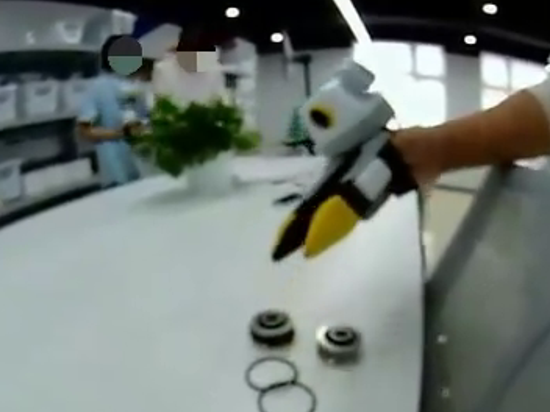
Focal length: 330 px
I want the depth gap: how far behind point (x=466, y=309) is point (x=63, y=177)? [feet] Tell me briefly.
I'd say 6.6 feet.

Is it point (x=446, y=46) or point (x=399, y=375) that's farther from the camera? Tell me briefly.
Point (x=446, y=46) is further away.

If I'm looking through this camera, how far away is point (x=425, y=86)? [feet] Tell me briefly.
The camera is 15.2 feet from point (x=425, y=86).

